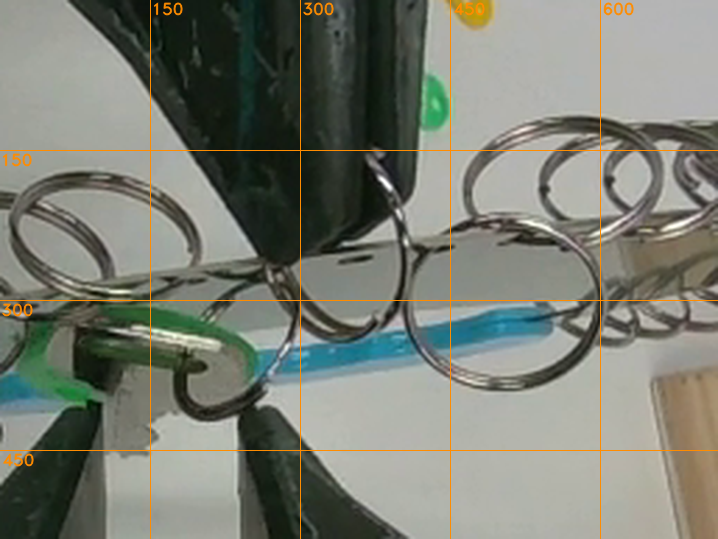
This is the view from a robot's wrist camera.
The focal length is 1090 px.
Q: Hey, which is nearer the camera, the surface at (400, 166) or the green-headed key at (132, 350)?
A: surface at (400, 166)
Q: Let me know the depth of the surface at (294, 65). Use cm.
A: 9.9
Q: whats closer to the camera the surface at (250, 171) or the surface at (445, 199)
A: surface at (250, 171)
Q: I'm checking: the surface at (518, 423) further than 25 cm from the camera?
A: yes
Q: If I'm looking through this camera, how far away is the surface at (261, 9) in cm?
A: 9.9
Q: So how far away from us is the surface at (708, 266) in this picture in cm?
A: 14.0
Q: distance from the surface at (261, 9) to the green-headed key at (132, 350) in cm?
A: 5.0
